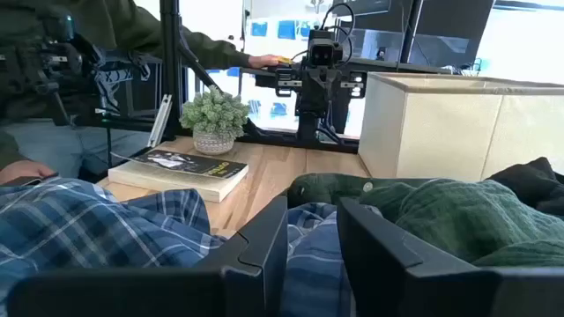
Tell me whether the fabric bin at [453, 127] sits left of the fingers. (yes/no)
no
how far do the fingers have to go forward to get to the fabric bin
Give it in inches. A rough figure will do. Number only.
11
